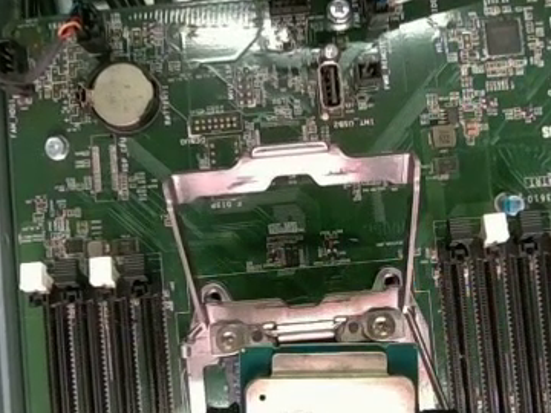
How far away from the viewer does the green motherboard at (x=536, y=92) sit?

That's 18.9 cm.

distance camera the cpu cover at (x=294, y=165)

The camera is 18.7 cm from the cpu cover at (x=294, y=165).

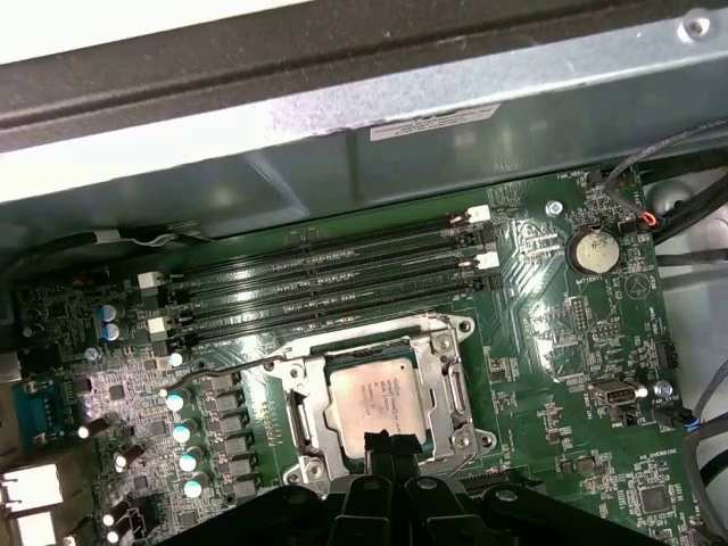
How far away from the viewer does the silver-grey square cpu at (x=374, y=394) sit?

That's 20.5 cm.

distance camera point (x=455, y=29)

The camera is 6.2 cm from point (x=455, y=29).

